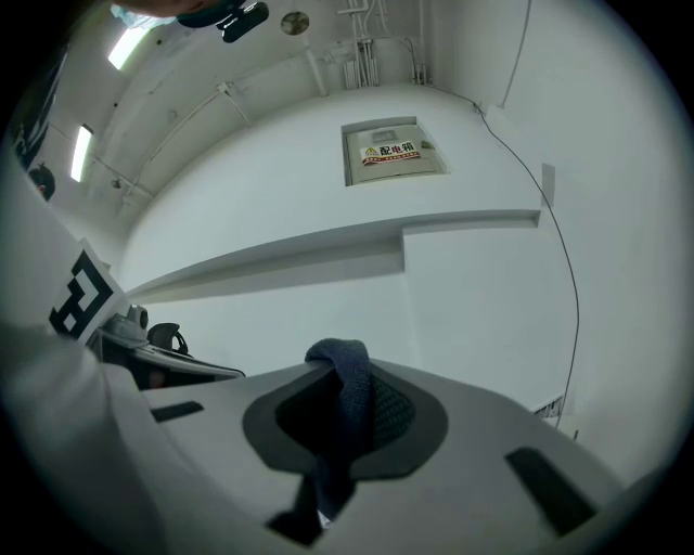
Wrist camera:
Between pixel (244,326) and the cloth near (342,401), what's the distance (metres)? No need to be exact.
0.87
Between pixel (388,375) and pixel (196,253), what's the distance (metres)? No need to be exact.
1.15
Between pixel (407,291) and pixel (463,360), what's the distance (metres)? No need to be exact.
0.33
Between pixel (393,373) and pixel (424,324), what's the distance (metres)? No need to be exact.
0.49
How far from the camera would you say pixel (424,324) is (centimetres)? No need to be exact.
50
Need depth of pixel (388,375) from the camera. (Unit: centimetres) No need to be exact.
8
